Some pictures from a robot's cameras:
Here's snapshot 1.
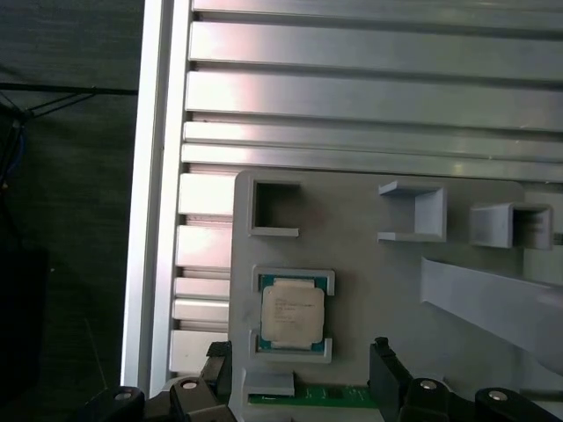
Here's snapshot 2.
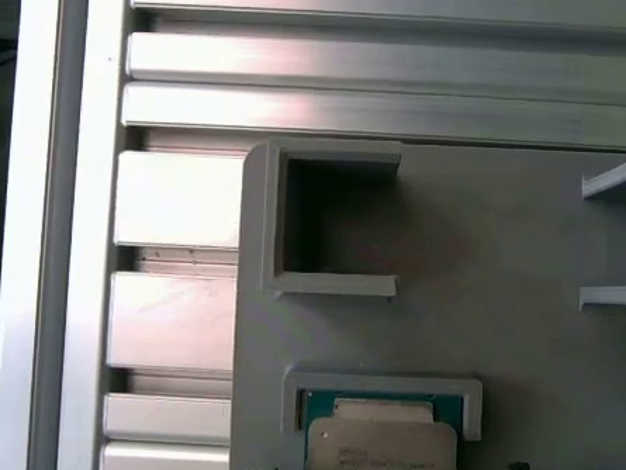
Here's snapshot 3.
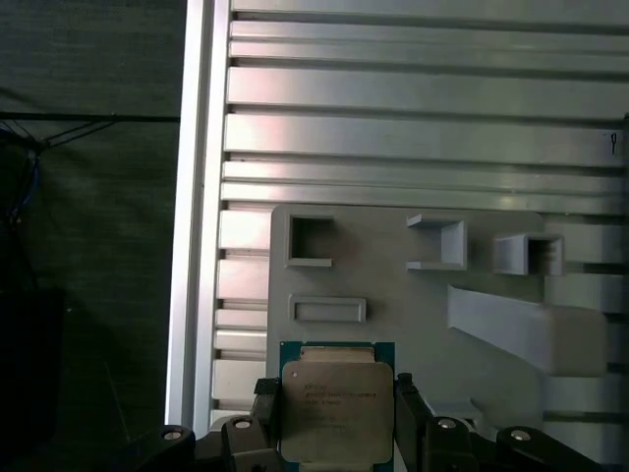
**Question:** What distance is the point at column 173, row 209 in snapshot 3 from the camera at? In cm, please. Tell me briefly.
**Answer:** 118.1 cm, roughly.

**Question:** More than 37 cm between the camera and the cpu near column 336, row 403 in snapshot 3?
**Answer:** No.

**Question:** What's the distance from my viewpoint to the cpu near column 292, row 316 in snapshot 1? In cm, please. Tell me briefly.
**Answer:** Close to 24.1 cm.

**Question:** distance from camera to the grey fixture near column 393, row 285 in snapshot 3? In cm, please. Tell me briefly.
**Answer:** Close to 30.6 cm.

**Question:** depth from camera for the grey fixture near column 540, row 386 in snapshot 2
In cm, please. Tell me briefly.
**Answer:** It's roughly 16.6 cm from the lens.

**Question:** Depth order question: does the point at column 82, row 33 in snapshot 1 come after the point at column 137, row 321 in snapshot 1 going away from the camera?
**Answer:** Yes.

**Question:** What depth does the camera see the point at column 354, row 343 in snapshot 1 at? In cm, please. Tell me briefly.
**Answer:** 25.5 cm from the camera.

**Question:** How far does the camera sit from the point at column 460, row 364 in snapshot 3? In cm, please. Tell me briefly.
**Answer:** Estimated at 30.4 cm.

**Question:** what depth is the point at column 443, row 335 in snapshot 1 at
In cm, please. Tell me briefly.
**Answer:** Estimated at 25.6 cm.

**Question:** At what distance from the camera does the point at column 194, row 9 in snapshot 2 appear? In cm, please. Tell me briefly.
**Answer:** 19.2 cm.

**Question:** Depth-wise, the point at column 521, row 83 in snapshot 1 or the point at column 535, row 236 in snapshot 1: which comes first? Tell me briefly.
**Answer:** That's the point at column 535, row 236 in snapshot 1.

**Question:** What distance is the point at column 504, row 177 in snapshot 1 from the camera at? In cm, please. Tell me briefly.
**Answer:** It's about 26.5 cm away.

